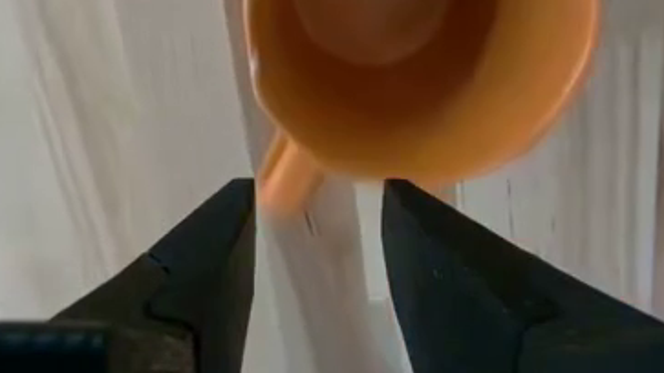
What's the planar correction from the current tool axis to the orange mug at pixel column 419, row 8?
right 48 millimetres and up 10 millimetres
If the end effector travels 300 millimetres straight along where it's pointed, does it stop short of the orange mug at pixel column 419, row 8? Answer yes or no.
no
